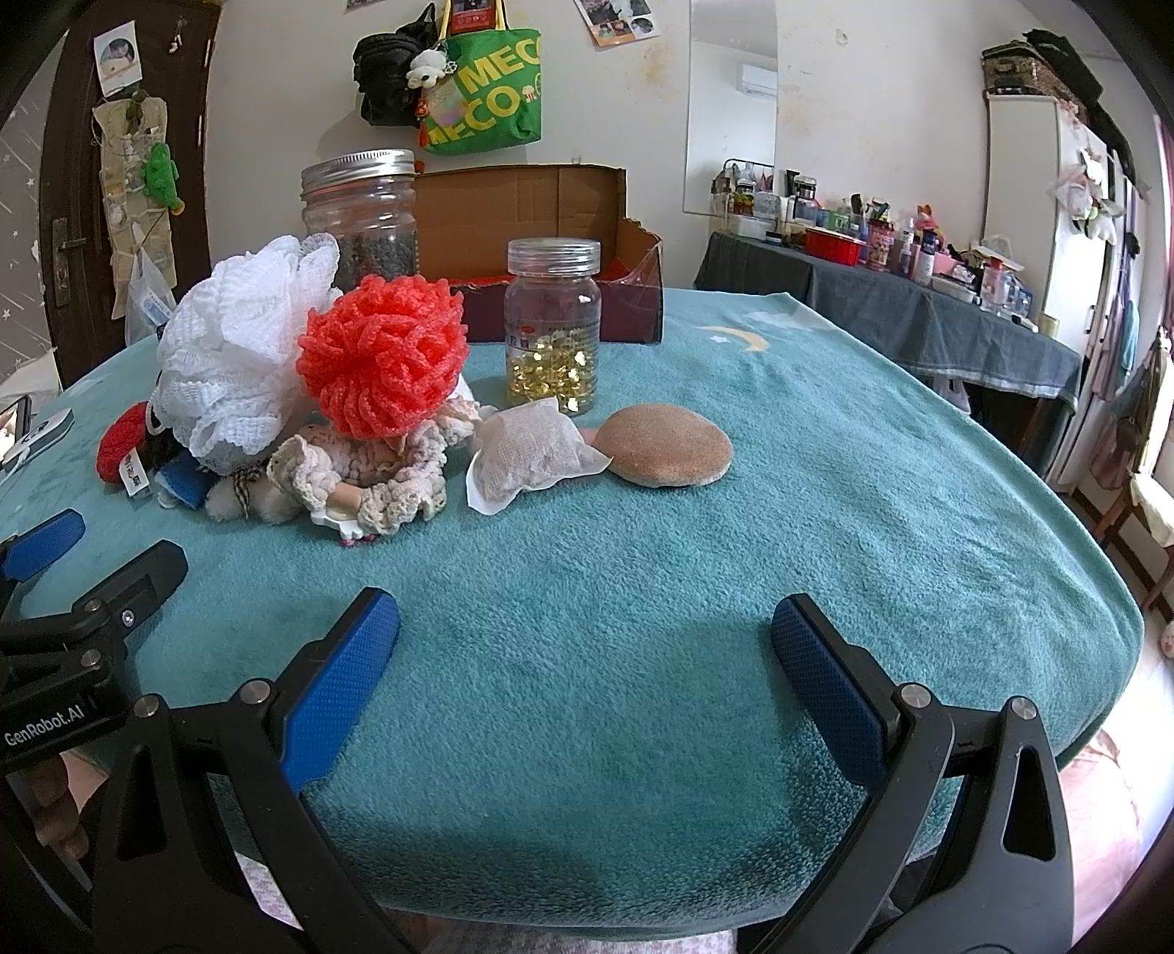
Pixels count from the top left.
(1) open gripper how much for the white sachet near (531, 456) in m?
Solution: 0.044 metres
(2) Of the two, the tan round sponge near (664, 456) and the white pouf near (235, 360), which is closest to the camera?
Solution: The white pouf
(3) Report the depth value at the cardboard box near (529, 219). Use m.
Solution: 0.474 metres
